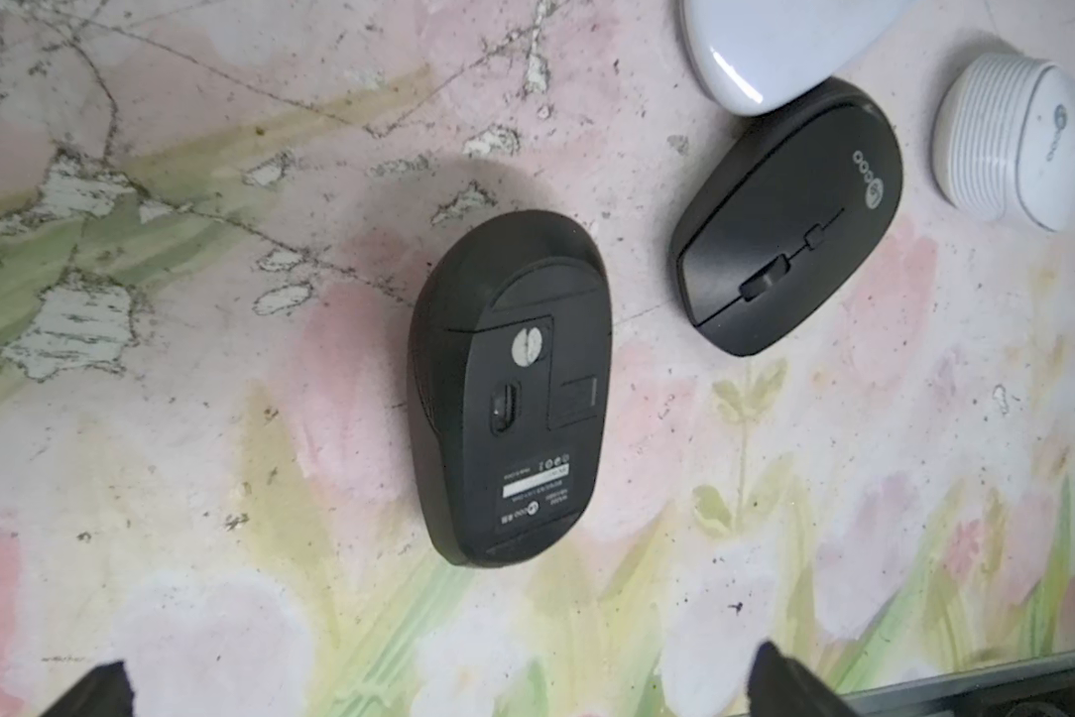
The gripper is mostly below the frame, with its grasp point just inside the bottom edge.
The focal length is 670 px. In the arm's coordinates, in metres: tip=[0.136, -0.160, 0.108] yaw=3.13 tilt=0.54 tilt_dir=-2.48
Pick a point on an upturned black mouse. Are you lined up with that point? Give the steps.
Upturned black mouse: at (510, 405)
Going straight down, the gripper lands at: (291, 472)
Offset right in the picture ≈ 0.051 m
Offset up in the picture ≈ 0.020 m
Picture right, in the arm's axes = (cos(yaw), sin(yaw)) = (cos(3.13), sin(3.13)) = (-1.000, 0.012)
Picture up, in the arm's axes = (-sin(yaw), cos(yaw)) = (-0.012, -1.000)
Move = offset right * picture right + offset up * picture up = 0.051 * (-1.000, 0.012) + 0.020 * (-0.012, -1.000) = (-0.051, -0.019) m
Target = tip + move = (0.136, -0.160) + (-0.051, -0.019) = (0.085, -0.179) m
Length of the move = sqrt((-0.051)^2 + (-0.019)^2) = 0.054 m
Lined up (within 0.02 m)? 0.054 >= 0.02, so no
